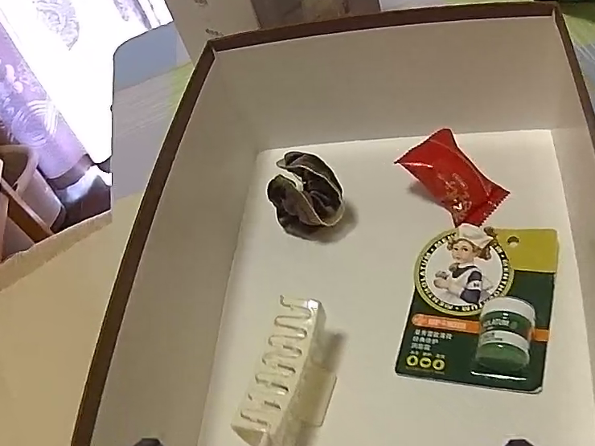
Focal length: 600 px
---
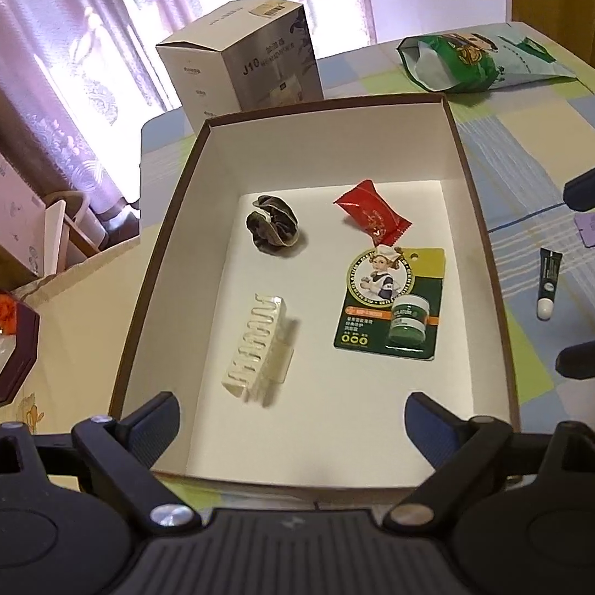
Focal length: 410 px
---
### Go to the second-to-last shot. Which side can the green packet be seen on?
Right

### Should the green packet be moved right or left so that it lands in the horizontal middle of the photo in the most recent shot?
Left

